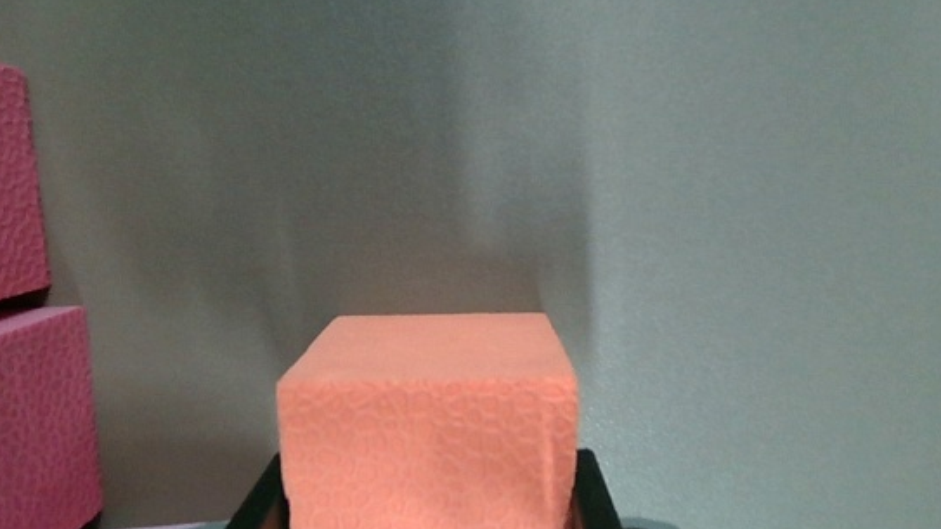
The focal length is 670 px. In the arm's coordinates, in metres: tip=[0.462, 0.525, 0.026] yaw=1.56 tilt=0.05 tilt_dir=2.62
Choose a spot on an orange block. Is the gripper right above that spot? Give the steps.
Orange block: pixel (427, 472)
Going straight down, the gripper lands at: (434, 476)
Offset right in the picture ≈ 0.000 m
Offset up in the picture ≈ 0.017 m
Picture right, in the arm's axes = (cos(yaw), sin(yaw)) = (cos(1.56), sin(1.56)) = (0.011, 1.000)
Picture up, in the arm's axes = (-sin(yaw), cos(yaw)) = (-1.000, 0.011)
Move = offset right × picture right + offset up × picture up = 0.000 × (0.011, 1.000) + 0.017 × (-1.000, 0.011) = (-0.017, 0.000) m
New position = tip + move = (0.462, 0.525) + (-0.017, 0.000) = (0.445, 0.525) m
Distance to move = √((-0.017)² + 0.000²) = 0.017 m
Lined up (within 0.02 m)? 0.017 < 0.02, so yes
